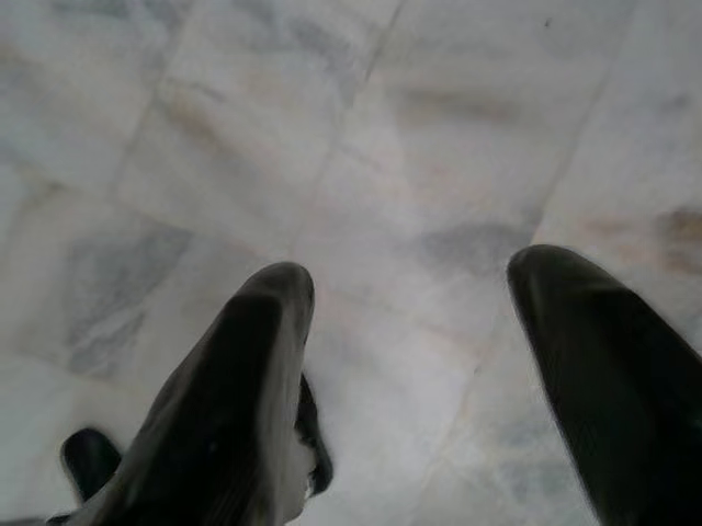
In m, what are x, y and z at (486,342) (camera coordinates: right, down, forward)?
(0.196, 0.125, 0.645)

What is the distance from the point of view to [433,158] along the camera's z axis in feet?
2.157

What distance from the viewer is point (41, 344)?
637 mm

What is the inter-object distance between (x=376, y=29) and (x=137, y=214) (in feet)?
1.491

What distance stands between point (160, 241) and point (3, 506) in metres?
0.435

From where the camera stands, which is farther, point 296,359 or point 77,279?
point 77,279

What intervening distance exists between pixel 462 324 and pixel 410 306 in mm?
80

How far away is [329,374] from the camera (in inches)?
25.27

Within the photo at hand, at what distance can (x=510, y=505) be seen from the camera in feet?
2.100

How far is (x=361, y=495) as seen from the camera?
2.100 feet

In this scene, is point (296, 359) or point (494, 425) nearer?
point (296, 359)

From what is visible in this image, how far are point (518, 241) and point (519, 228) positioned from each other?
0.78 inches

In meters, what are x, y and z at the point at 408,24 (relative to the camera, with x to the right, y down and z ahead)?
(0.086, -0.355, 0.672)

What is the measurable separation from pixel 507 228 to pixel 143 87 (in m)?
0.586

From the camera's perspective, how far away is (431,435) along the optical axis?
2.097ft

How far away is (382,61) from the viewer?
667 mm

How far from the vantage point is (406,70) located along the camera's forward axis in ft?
2.186

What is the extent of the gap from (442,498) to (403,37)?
687 millimetres

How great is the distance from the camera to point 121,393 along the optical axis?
636mm

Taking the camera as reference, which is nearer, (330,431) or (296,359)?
(296,359)

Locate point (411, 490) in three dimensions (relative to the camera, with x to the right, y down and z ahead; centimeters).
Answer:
(8.6, 33.9, 63.8)
